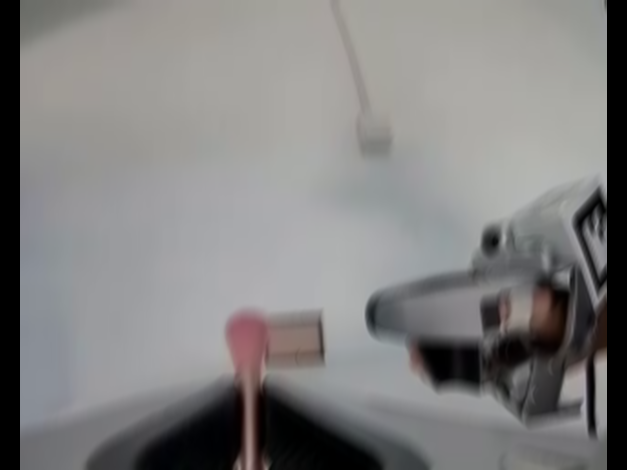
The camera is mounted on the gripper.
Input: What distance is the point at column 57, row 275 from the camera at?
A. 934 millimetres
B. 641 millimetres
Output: B. 641 millimetres
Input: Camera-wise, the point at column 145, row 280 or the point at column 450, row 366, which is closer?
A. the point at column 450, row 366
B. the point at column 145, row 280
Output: A. the point at column 450, row 366
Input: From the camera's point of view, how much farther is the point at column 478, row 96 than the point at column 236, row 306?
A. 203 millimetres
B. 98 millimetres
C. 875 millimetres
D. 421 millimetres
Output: A. 203 millimetres
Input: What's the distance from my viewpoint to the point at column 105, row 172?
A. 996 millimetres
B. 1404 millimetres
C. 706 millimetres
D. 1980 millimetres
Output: C. 706 millimetres
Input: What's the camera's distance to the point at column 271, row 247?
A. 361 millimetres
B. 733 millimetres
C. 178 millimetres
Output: B. 733 millimetres
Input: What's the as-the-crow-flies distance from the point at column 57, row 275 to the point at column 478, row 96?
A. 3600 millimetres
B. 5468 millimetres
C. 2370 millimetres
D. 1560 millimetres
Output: D. 1560 millimetres
